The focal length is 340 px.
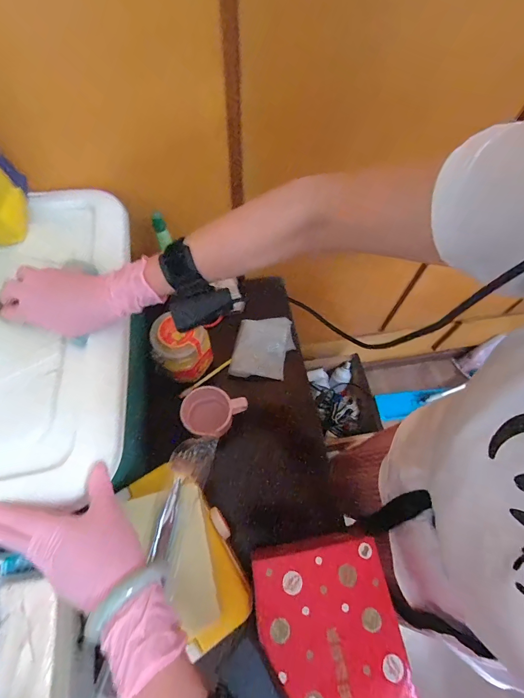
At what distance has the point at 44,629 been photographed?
39.6cm

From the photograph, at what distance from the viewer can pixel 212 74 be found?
46.6 centimetres

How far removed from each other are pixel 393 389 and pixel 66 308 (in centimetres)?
139.6

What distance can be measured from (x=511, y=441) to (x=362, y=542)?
24.4cm

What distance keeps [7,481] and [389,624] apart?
0.426m

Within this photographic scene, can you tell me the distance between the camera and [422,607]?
0.454 meters

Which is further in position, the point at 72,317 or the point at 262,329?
the point at 262,329

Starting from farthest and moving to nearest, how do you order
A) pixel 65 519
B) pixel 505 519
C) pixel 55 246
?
pixel 55 246 → pixel 65 519 → pixel 505 519

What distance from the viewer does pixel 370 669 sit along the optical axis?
1.138ft

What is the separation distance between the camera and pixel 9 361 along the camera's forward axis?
40.5cm

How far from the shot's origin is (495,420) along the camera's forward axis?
246 millimetres

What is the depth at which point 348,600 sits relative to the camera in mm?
372

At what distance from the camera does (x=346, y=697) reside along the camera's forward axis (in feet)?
1.100

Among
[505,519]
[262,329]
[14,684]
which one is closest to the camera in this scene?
[505,519]

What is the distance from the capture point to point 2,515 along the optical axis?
12.37 inches

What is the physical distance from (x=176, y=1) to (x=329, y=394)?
1.074 metres

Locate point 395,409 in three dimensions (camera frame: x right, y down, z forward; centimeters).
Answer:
(57.0, 25.9, 144.2)

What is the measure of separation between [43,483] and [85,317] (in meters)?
0.189

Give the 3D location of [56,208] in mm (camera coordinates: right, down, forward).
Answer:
(-317, -216, 521)

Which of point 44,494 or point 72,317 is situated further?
point 72,317

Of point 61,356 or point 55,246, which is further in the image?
point 55,246

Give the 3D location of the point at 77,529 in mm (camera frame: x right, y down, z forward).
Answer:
(-159, 156, 292)

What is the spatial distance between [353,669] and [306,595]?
7.7 centimetres
